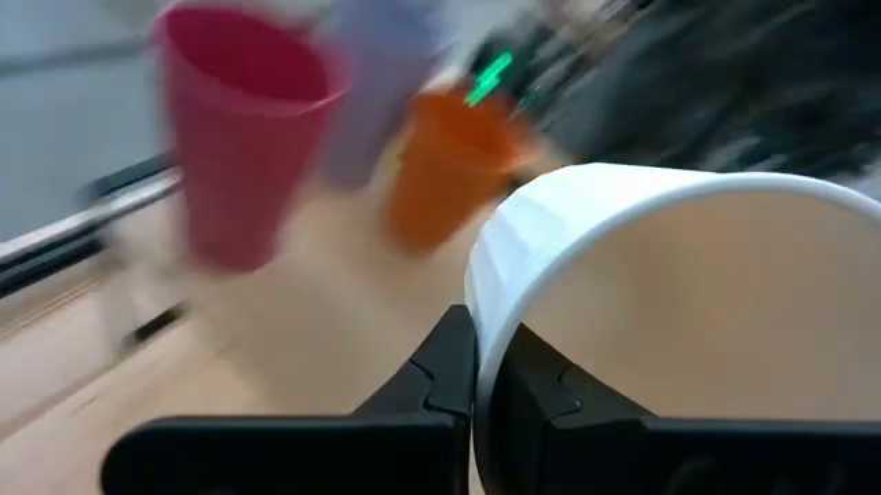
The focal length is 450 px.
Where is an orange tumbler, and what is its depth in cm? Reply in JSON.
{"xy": [472, 135], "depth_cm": 30.6}
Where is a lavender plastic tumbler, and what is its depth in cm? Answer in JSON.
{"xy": [399, 21], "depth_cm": 29.0}
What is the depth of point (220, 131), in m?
0.175
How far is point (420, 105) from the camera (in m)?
0.282
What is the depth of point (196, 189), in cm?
20.7
